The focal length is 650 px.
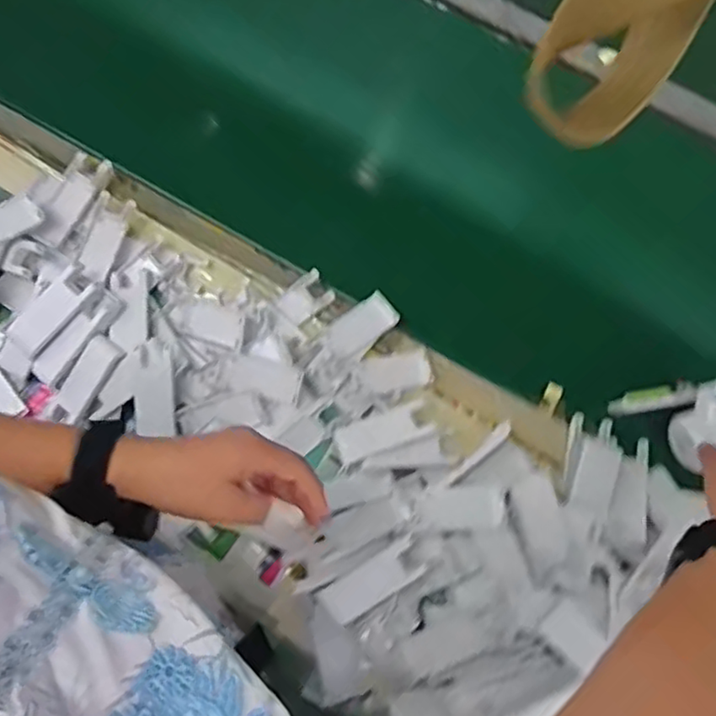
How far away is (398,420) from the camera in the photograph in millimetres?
640

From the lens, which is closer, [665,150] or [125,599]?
[125,599]

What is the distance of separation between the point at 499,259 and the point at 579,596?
1.920 ft

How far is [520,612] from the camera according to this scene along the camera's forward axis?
0.593 meters

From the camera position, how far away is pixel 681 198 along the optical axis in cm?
80.7

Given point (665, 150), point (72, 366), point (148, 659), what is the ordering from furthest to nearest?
point (665, 150)
point (72, 366)
point (148, 659)

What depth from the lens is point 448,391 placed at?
686mm

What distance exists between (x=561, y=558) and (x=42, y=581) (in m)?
0.468

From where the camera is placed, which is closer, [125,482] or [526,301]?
[125,482]

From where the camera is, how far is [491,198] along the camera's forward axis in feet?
3.437

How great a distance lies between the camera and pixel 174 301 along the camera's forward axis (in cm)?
69.7

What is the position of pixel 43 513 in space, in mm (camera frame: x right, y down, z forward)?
(-147, 73, 305)

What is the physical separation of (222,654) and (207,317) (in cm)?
43.9

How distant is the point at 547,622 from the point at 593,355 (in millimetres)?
440

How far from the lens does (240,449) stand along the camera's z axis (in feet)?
1.438

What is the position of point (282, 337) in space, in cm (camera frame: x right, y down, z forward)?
(-7.7, -2.1, 66.8)

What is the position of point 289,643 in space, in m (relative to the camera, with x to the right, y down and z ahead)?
(-0.064, 0.265, 0.605)

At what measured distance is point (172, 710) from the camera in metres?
0.272

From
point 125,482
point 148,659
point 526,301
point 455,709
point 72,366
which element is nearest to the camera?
point 148,659

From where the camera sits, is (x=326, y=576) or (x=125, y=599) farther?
(x=326, y=576)

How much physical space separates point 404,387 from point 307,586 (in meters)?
0.216

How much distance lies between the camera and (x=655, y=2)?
0.165 meters

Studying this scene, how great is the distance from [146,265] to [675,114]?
2.102 ft
